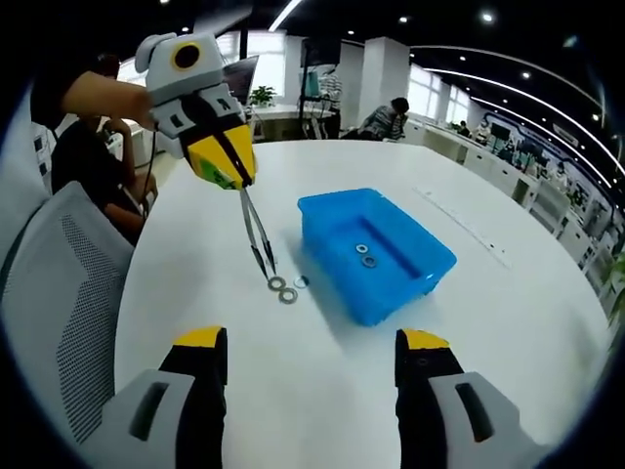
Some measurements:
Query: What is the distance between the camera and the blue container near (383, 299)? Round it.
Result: ~15 cm
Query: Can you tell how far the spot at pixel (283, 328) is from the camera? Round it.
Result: ~18 cm
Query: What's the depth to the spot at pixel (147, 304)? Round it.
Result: ~17 cm
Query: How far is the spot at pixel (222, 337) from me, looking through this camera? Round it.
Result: ~8 cm
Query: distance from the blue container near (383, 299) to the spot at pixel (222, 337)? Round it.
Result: ~12 cm
